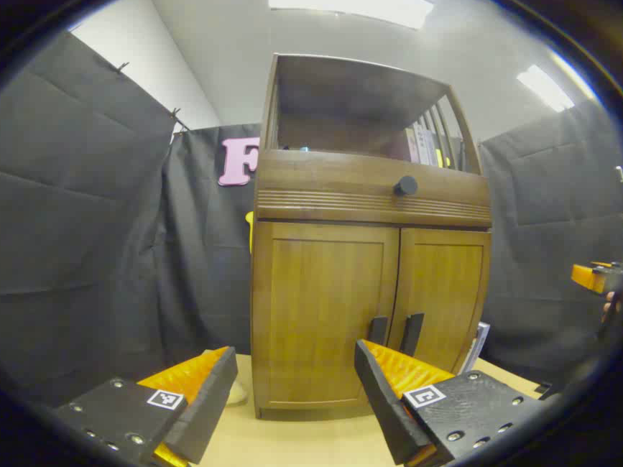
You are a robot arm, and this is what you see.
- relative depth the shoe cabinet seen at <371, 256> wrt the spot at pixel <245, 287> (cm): -51
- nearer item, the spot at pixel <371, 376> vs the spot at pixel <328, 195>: spot at pixel <371, 376>
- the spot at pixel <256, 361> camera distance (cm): 34
